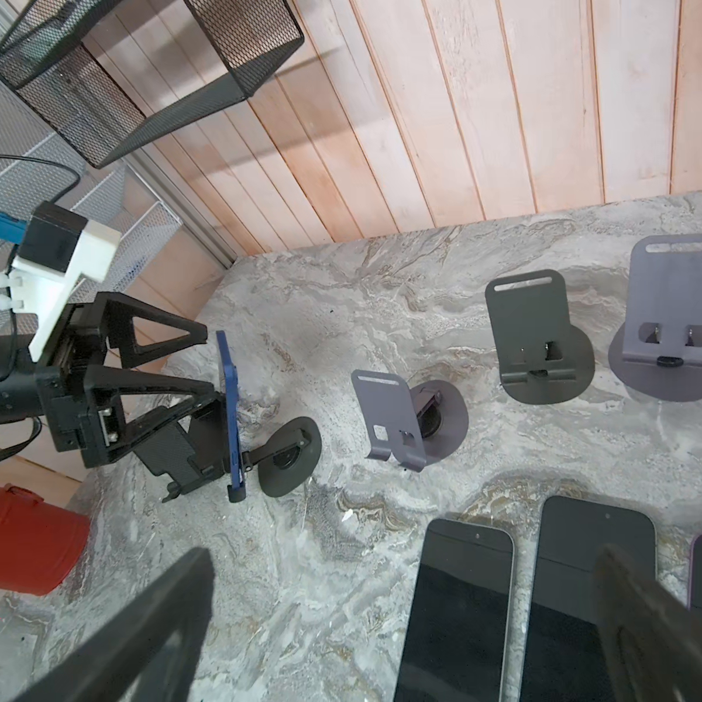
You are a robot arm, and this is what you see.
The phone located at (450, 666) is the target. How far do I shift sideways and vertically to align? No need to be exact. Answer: Right: 3 centimeters and down: 21 centimeters.
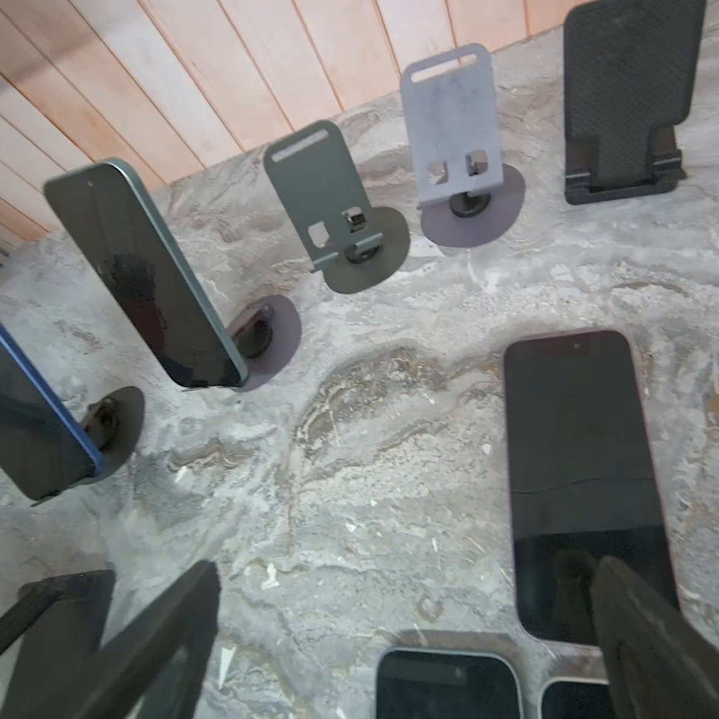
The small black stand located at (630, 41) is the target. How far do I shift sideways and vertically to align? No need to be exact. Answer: Right: 12 centimeters and up: 13 centimeters.
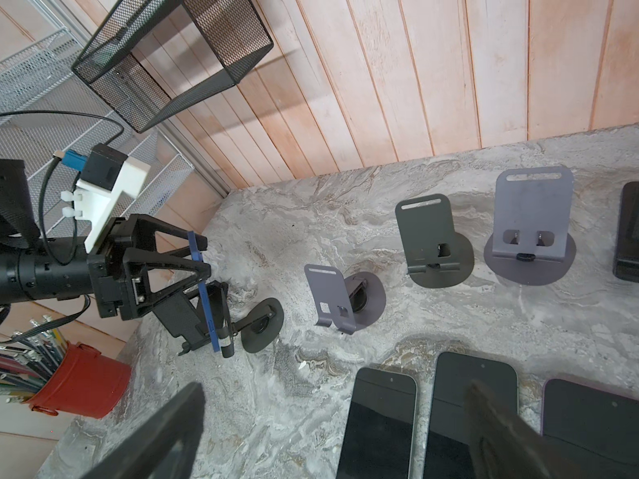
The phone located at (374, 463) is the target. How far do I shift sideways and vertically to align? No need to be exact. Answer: Right: 4 centimeters and down: 21 centimeters.
